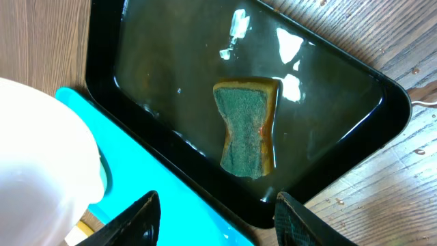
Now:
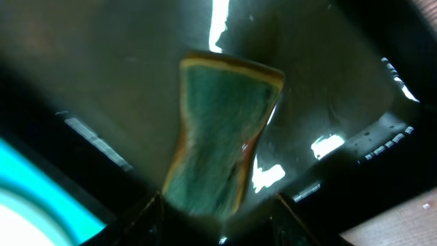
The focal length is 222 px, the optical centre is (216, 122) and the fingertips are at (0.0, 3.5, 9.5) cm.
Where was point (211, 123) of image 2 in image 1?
[233, 119]
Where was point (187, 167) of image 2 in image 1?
[229, 147]
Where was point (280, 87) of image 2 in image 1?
[271, 91]
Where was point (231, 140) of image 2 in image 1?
[247, 127]
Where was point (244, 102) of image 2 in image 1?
[248, 104]
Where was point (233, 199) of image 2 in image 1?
[260, 165]
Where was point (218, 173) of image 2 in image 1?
[244, 148]
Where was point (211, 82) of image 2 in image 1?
[228, 95]
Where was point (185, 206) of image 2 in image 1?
[232, 172]
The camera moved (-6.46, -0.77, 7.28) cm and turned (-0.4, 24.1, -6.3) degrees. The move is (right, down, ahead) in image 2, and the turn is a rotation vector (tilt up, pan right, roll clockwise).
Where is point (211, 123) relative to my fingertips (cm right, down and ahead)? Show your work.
Match in image 1: (233, 119)
Lens distortion: small
Corrected for the turn = (233, 119) rotated by (0.4, -24.1, 6.3) degrees = (137, 114)
Parallax in x = 137 − 211 = -74 px
Pixels from centre = 137 − 216 = -79 px
Depth = (focal length × move right − pixels from centre × move ahead) / parallax = (222 × (-6.46) − (-79) × 7.28) / (-74) = (-1434.12 − (-575.12)) / (-74) = -859 / (-74) = 11.6 cm
Right of the camera = (x − centre x) × depth / focal length = (211 − 216) × 11.6 / 222 = -0.3 cm
Down from the camera = (y − centre y) × depth / focal length = (123 − 122) × 11.6 / 222 = 0.1 cm
From the fingertips = (right, down, depth) − fingertips = (-0.3, 0.1, 11.6) − (0.0, 3.5, 9.5) = (-0.3, -3.4, 2.1) cm
Between the fingers? no
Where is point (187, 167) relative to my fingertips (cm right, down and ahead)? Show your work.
Match in image 1: (229, 147)
Lens distortion: small
Corrected for the turn = (229, 147) rotated by (0.4, -24.1, 6.3) degrees = (129, 143)
Parallax in x = 129 − 187 = -58 px
Pixels from centre = 129 − 216 = -87 px
Depth = (focal length × move right − pixels from centre × move ahead) / parallax = (222 × (-6.46) − (-87) × 7.28) / (-58) = (-1434.12 − (-633.36)) / (-58) = -800.76 / (-58) = 13.8 cm
Right of the camera = (x − centre x) × depth / focal length = (187 − 216) × 13.8 / 222 = -1.8 cm
Down from the camera = (y − centre y) × depth / focal length = (167 − 122) × 13.8 / 222 = 2.8 cm
From the fingertips = (right, down, depth) − fingertips = (-1.8, 2.8, 13.8) − (0.0, 3.5, 9.5) = (-1.8, -0.7, 4.3) cm
Between the fingers? no
